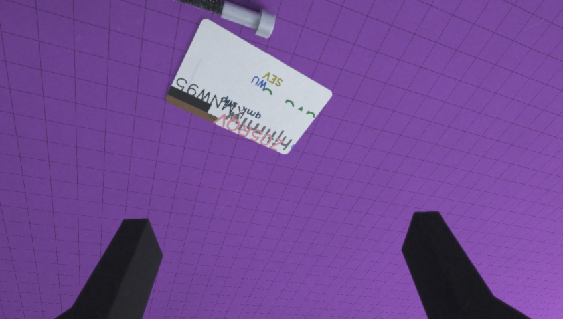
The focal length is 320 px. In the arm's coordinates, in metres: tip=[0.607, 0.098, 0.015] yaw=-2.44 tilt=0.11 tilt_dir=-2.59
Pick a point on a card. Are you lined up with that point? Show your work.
Card: at (245, 89)
Spot straight below the gripper: (258, 87)
Gap right in the picture: about -0.007 m
Gap up in the picture: about -0.001 m
Picture right, in the arm's axes = (cos(yaw), sin(yaw)) = (cos(-2.44), sin(-2.44)) = (-0.764, -0.645)
Picture up, in the arm's axes = (-sin(yaw), cos(yaw)) = (0.645, -0.764)
Move = gap right * picture right + gap up * picture up = -0.007 * (-0.764, -0.645) + (-0.001) * (0.645, -0.764) = (0.005, 0.005) m
Goal = tip + move = (0.607, 0.098) + (0.005, 0.005) = (0.612, 0.103) m
Distance to move = sqrt(0.005^2 + 0.005^2) = 0.007 m
Lined up (within 0.02 m)? 0.007 < 0.02, so yes
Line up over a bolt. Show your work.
Bolt: at (238, 14)
Spot straight below the gripper: (258, 87)
Gap right in the picture: about -0.007 m
Gap up in the picture: about 0.043 m
Picture right, in the arm's axes = (cos(yaw), sin(yaw)) = (cos(-2.44), sin(-2.44)) = (-0.764, -0.645)
Picture up, in the arm's axes = (-sin(yaw), cos(yaw)) = (0.645, -0.764)
Move = gap right * picture right + gap up * picture up = -0.007 * (-0.764, -0.645) + 0.043 * (0.645, -0.764) = (0.033, -0.028) m
Goal = tip + move = (0.607, 0.098) + (0.033, -0.028) = (0.640, 0.070) m
Distance to move = sqrt(0.033^2 + (-0.028)^2) = 0.043 m
Lined up already (within 0.02 m)? 0.043 >= 0.02, so no
